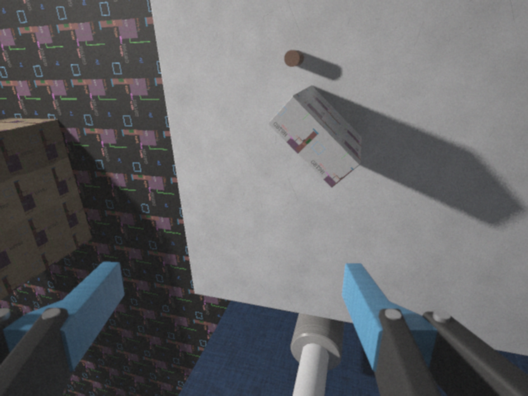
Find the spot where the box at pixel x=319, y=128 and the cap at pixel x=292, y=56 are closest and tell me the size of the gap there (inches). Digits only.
1.1
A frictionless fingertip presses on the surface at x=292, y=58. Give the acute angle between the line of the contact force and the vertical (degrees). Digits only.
0
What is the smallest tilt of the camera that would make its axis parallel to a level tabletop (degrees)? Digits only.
61
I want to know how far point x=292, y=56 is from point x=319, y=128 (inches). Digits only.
4.6
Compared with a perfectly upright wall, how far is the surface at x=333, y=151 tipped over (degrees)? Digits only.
90
